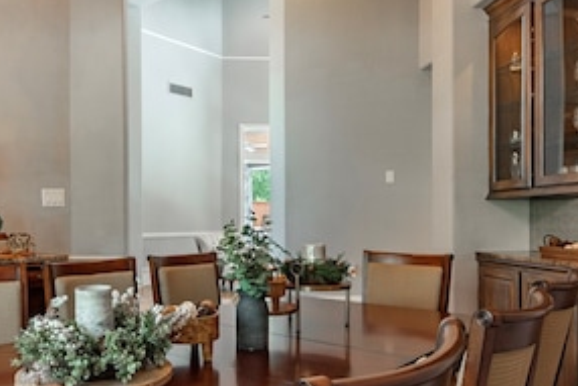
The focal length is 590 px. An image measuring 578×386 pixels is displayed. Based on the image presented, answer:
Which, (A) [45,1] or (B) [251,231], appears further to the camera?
(A) [45,1]

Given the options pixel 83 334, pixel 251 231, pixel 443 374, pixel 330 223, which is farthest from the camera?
pixel 330 223

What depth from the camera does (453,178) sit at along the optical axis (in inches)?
161

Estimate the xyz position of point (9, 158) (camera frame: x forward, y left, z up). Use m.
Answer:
(3.33, 1.69, 0.21)

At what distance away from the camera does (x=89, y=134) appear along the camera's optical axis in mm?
3761

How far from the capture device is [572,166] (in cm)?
349

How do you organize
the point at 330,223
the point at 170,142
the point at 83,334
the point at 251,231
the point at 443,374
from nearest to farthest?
1. the point at 443,374
2. the point at 83,334
3. the point at 251,231
4. the point at 330,223
5. the point at 170,142

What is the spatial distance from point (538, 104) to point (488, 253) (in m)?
0.94

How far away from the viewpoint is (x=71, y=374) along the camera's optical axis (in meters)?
1.15

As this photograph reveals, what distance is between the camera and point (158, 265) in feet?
7.76

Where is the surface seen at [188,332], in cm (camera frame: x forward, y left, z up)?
(139, 25, -34)

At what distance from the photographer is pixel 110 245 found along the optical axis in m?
3.84

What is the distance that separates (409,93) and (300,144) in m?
1.02

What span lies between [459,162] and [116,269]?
8.57 feet

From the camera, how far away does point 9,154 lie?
11.0ft

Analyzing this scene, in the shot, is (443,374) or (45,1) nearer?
(443,374)

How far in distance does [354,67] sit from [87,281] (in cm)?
381

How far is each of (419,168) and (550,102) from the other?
1637mm

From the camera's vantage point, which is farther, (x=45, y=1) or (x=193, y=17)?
(x=193, y=17)

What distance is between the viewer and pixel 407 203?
5.27 meters

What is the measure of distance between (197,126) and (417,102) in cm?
393

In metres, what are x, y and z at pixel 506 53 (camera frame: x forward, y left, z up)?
(4.09, -1.35, 0.88)

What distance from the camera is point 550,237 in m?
3.88
